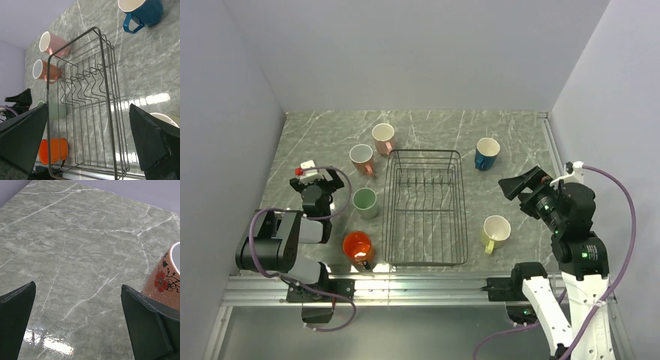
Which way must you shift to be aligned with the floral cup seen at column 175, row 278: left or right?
right
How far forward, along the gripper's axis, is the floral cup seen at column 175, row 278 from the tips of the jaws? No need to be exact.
~2 cm
